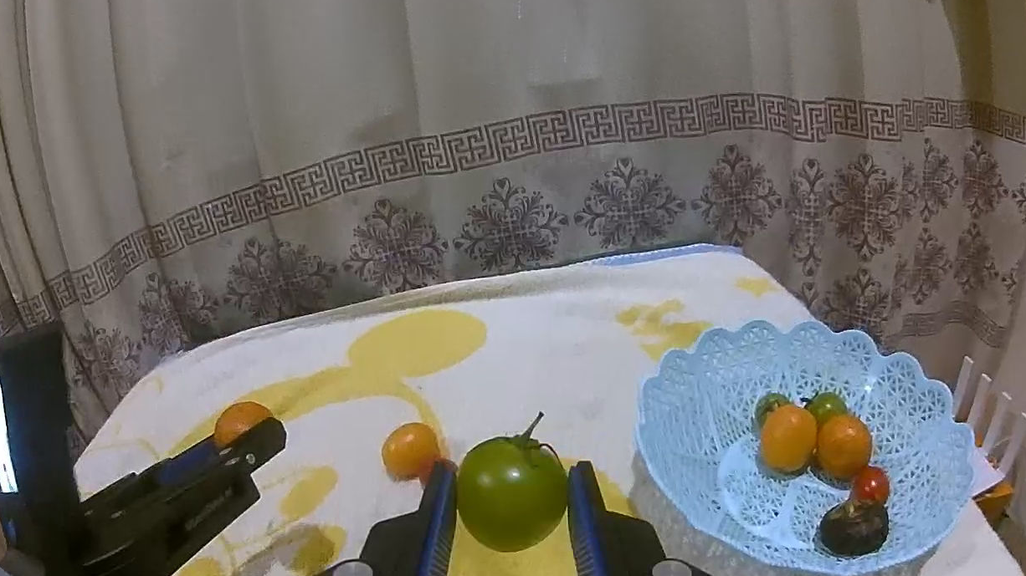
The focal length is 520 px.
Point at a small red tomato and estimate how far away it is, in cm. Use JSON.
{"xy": [869, 486], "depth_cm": 23.8}
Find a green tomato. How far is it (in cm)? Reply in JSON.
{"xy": [510, 479], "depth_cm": 11.9}
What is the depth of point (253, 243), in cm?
62.6
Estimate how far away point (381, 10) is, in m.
0.483
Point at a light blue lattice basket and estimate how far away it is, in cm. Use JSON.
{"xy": [696, 410], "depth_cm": 32.7}
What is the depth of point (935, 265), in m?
0.676
